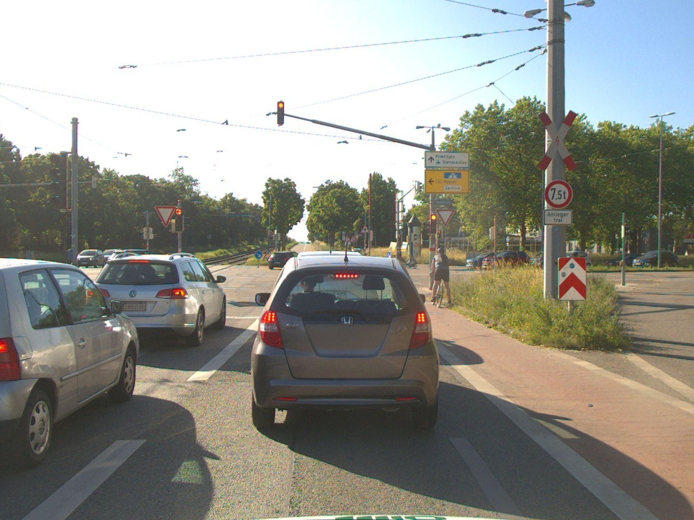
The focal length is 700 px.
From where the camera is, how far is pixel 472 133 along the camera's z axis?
7591cm

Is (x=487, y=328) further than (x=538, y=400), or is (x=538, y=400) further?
(x=487, y=328)

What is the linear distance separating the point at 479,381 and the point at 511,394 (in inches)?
35.7

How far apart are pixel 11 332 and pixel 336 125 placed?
24.0m

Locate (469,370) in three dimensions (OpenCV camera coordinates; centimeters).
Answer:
(167, 144, 951)

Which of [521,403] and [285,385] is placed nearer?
[285,385]

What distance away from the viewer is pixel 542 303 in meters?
15.8

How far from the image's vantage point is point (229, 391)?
26.0ft

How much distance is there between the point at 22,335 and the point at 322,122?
23.6 metres

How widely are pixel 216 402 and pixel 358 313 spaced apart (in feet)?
5.64

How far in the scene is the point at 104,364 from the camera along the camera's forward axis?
6.31 metres

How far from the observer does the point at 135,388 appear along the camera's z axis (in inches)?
295

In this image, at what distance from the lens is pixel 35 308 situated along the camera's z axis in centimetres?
557

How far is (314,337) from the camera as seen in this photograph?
5.84 metres

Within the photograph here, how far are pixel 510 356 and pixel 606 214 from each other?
238 feet

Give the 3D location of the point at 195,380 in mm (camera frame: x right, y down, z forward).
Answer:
(-1849, 1404, 8582)

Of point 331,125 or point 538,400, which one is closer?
point 538,400

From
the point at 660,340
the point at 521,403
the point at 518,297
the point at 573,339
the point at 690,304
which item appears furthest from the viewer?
the point at 690,304

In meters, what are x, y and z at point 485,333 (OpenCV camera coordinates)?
(2.82, 1.42, 14.23)

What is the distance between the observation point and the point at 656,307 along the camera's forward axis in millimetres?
20970

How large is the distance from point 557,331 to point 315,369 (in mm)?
7944

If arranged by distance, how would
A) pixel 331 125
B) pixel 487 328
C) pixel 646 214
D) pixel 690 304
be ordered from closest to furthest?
1. pixel 487 328
2. pixel 690 304
3. pixel 331 125
4. pixel 646 214

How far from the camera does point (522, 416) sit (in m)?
6.87
